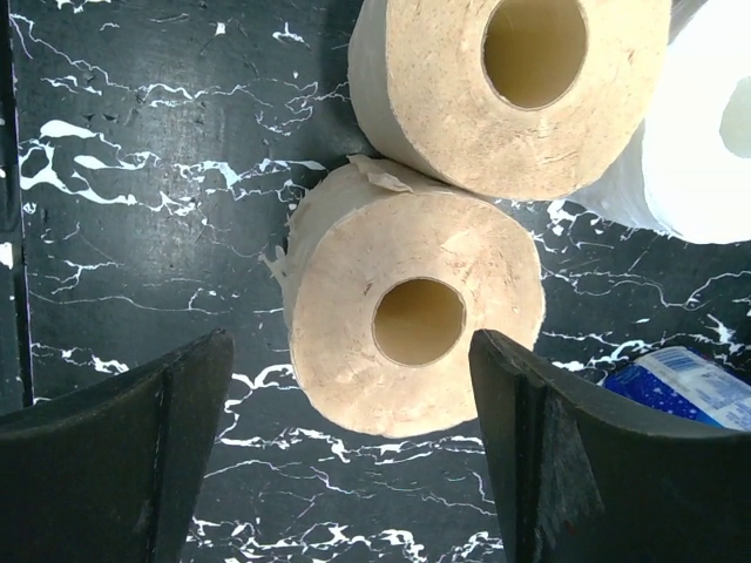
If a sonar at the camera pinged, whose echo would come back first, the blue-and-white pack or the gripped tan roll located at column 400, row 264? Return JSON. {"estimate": "the gripped tan roll"}
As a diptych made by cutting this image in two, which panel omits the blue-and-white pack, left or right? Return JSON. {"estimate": "left"}
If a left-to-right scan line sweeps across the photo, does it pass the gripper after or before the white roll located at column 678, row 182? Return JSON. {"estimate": "before"}
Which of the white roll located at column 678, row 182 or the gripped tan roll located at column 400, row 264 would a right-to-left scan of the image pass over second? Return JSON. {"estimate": "the gripped tan roll"}
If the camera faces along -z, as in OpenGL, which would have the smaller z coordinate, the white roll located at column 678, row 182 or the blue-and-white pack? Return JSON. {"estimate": "the blue-and-white pack"}
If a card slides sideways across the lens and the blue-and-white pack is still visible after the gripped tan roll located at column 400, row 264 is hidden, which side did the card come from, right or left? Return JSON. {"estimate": "left"}
